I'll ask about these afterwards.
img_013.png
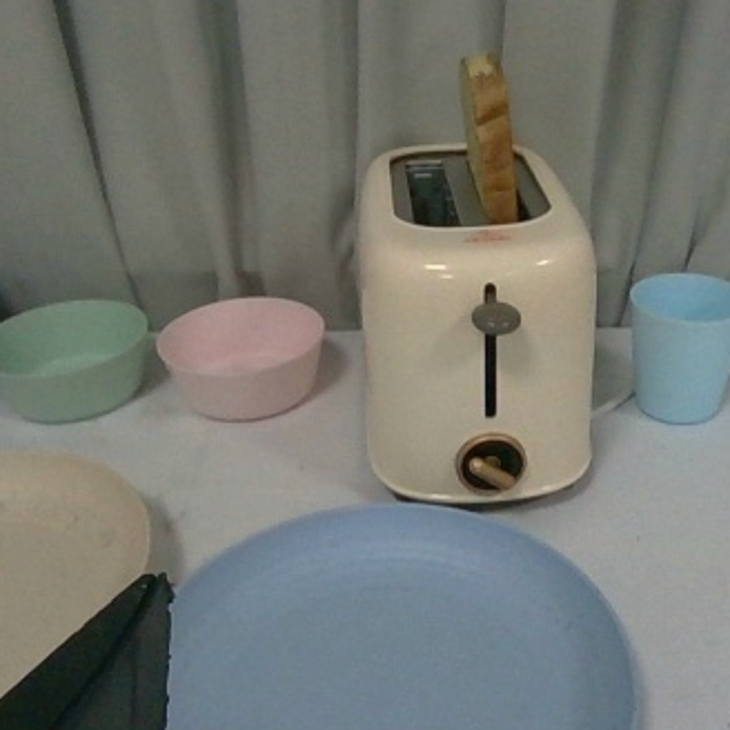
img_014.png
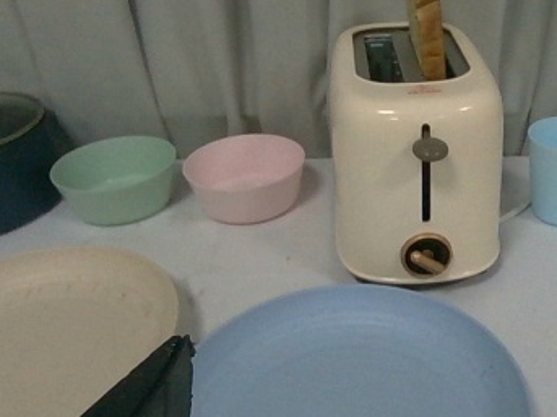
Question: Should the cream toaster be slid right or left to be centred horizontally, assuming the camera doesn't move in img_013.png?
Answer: left

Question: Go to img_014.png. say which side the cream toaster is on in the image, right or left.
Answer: right

